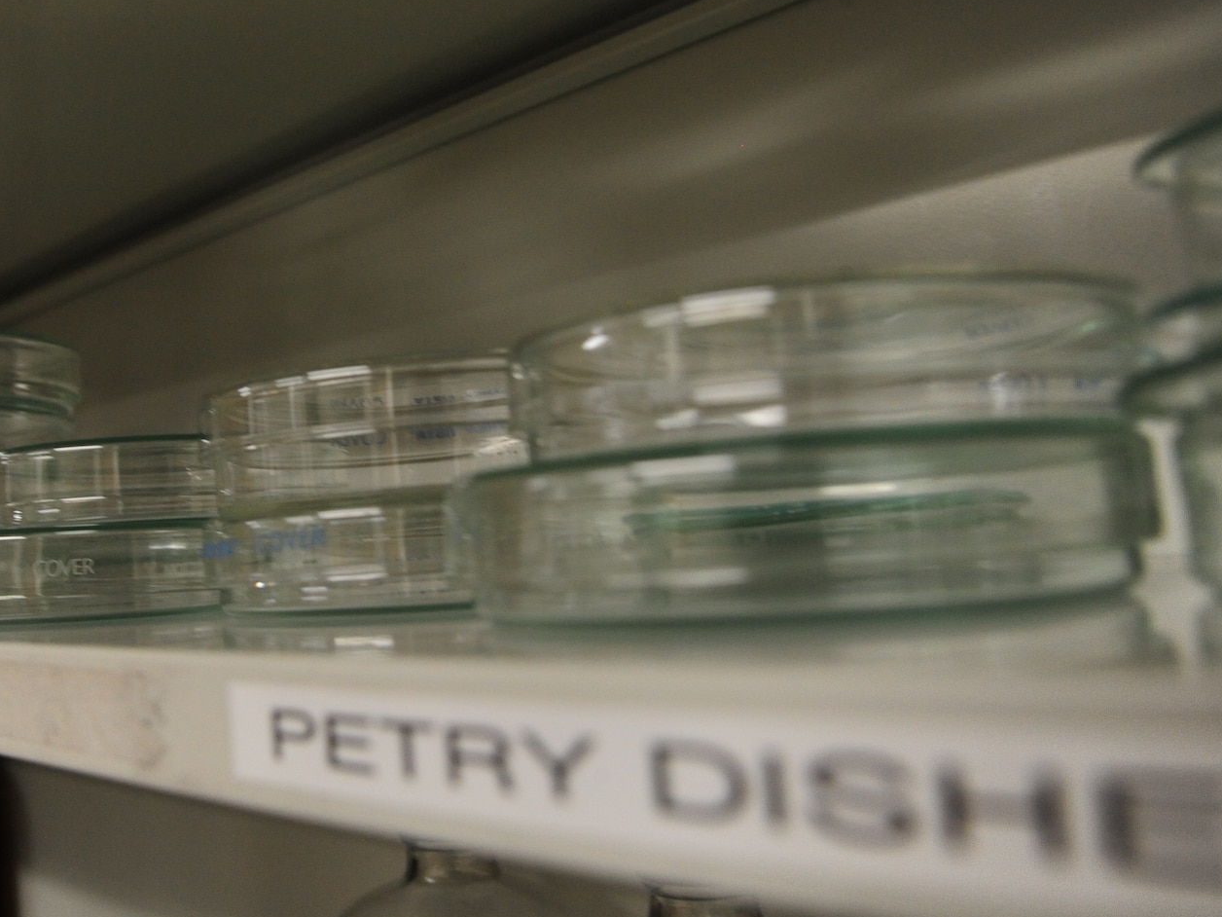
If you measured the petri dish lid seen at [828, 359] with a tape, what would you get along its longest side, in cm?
13.8 cm
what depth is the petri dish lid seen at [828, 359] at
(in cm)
30.5 cm
